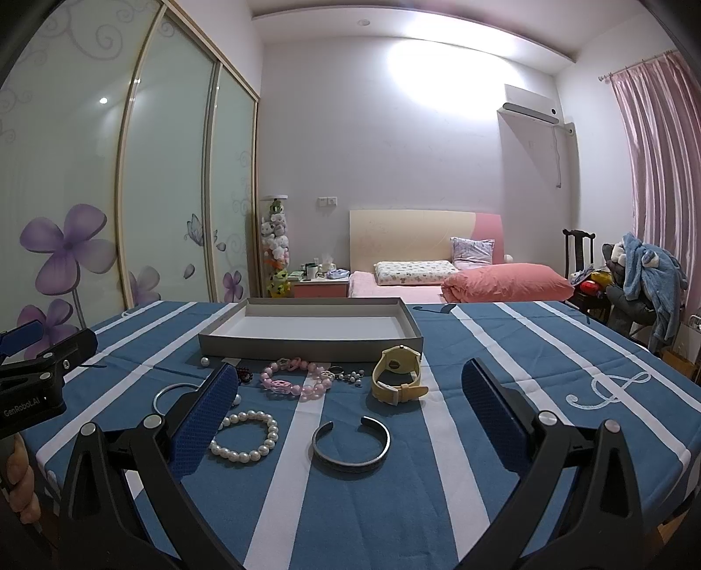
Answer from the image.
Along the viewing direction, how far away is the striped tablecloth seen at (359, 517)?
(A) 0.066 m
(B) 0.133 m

(B)

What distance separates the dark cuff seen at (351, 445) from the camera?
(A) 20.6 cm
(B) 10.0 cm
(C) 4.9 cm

(A)

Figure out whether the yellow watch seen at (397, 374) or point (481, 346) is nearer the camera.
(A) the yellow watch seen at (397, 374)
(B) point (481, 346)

(A)

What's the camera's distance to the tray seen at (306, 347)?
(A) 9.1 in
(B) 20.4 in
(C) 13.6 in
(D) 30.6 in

(C)

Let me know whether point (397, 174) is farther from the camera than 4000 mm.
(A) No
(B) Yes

(A)

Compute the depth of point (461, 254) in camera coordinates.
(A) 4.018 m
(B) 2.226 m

(B)

